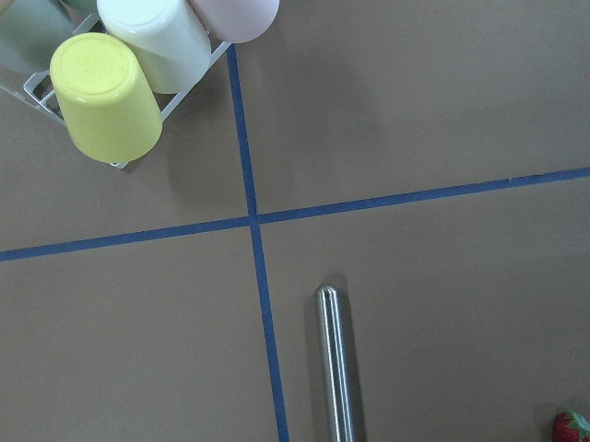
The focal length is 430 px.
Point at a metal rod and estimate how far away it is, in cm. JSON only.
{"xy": [328, 299], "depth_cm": 41.3}
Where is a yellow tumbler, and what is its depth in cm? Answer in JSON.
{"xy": [109, 108], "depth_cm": 29.6}
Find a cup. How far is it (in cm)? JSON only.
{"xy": [162, 31], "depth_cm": 30.2}
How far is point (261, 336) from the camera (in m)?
0.425
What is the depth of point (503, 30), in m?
0.455
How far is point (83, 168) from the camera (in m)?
0.439
